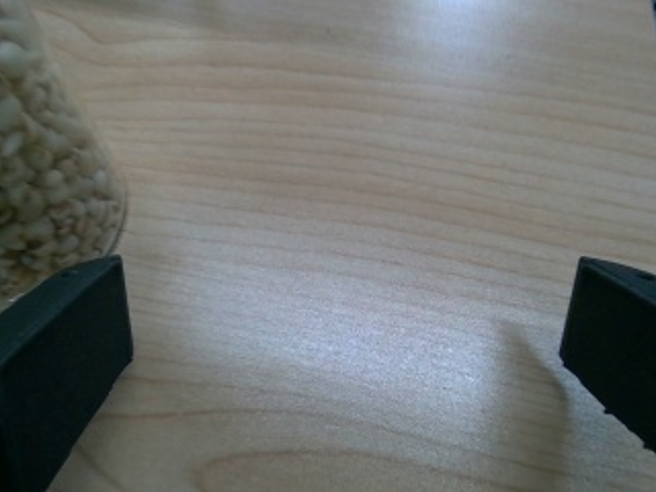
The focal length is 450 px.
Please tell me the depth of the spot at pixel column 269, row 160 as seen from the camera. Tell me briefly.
About 13 cm from the camera.
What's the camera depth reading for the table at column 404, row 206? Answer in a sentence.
It's 12 cm away.
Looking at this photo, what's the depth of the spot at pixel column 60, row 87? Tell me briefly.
9 cm, roughly.
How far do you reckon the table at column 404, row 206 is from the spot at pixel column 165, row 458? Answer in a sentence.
I'd say 8 cm.
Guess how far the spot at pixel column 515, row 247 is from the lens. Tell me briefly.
Around 12 cm.
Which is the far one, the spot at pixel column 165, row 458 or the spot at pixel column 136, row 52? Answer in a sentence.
That would be the spot at pixel column 136, row 52.
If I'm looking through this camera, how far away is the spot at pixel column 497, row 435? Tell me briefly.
Around 10 cm.
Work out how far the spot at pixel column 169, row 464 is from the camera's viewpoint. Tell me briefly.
About 9 cm from the camera.
